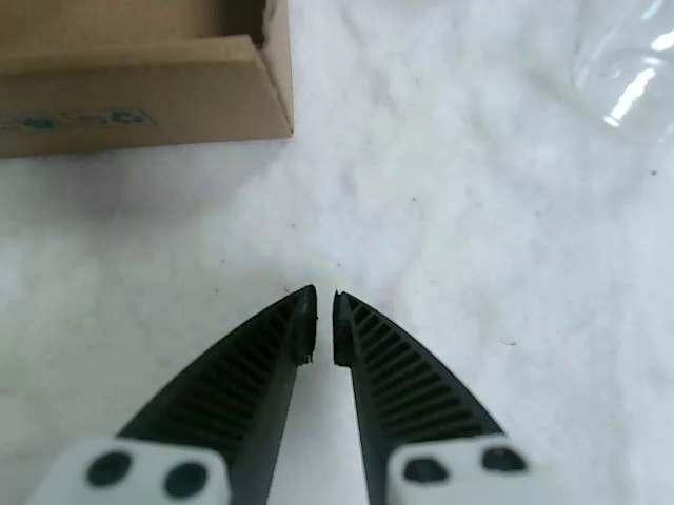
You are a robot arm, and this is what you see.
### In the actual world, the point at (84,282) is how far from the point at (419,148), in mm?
I get 121mm.

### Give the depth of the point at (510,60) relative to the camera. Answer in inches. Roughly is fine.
It's about 6in away.

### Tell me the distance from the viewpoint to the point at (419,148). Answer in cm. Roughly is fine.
Its depth is about 16cm.

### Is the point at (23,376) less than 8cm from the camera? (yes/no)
no

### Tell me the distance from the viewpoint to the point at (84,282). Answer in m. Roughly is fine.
It's about 0.16m away.

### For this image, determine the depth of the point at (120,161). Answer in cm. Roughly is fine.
Estimated at 16cm.

